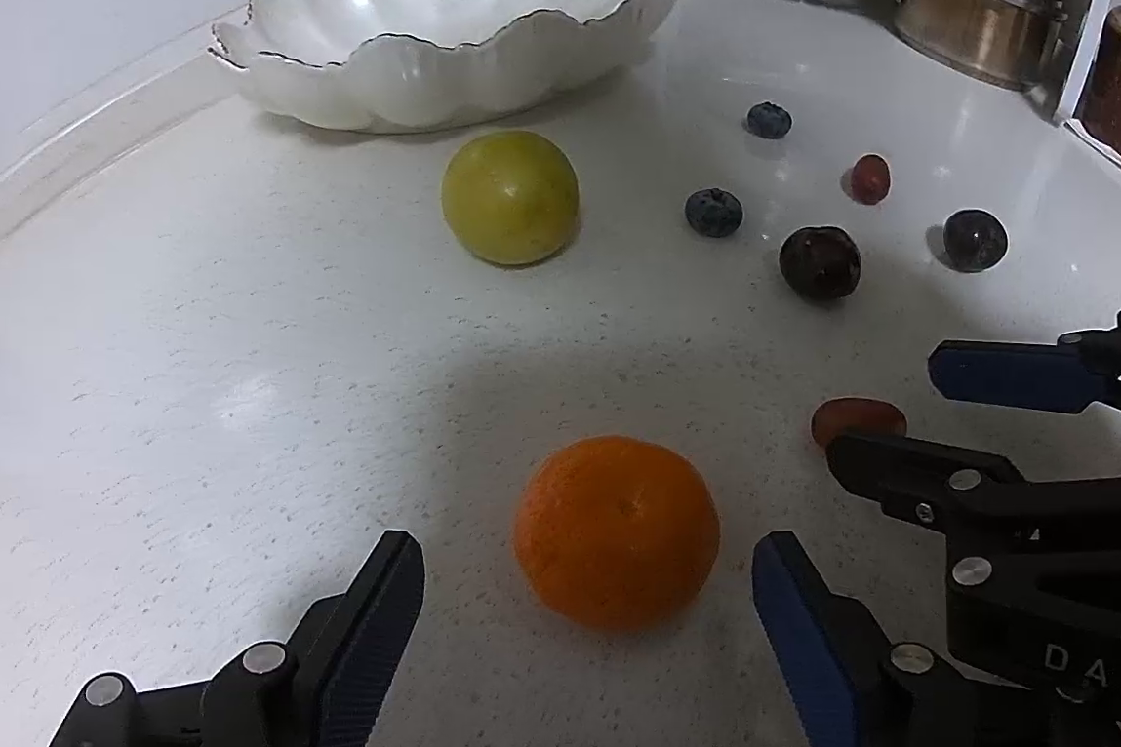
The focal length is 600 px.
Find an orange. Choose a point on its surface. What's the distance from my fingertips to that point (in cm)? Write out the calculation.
Where the fingertips would meet: pixel (587, 541), depth ≈ 13.1 cm
Orange: pixel (614, 526), depth ≈ 11.9 cm
Forward = object depth − fingertip depth = 11.9 − 13.1 = -1.2 cm
Right of the fingertips ≈ 0.5 cm
Down from the fingertips ≈ -0.6 cm
Straight-line distance = √(forward² + right² + down²) = √((-1.2)² + 0.5² + (-0.6)²) = 1.4 cm
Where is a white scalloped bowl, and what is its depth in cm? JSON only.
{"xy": [321, 42], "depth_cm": 34.5}
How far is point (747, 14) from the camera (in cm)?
42.2
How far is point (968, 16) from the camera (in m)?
0.34
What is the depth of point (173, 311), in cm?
21.3
